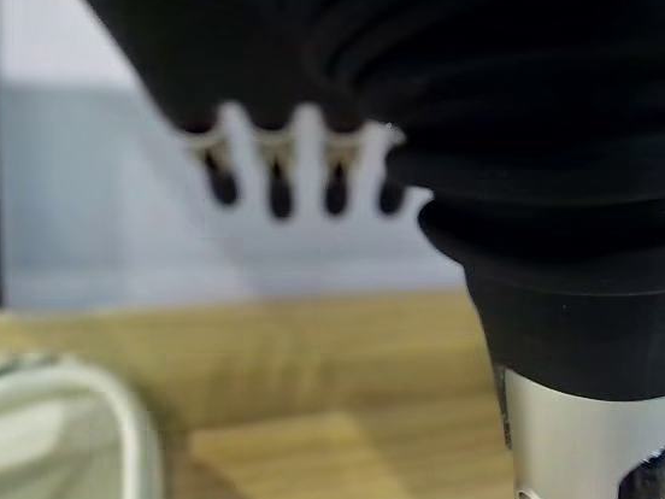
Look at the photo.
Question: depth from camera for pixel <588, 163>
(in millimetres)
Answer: The camera is 56 mm from pixel <588, 163>.

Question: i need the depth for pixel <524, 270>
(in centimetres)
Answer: Roughly 7.0 cm from the viewpoint.

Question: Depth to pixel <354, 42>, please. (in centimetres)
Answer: Depth: 6.7 cm.

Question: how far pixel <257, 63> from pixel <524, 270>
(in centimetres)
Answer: Around 7.5 cm.

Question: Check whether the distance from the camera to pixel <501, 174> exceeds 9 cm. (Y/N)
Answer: N.

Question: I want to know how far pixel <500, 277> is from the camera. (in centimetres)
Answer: 7.4 cm from the camera.

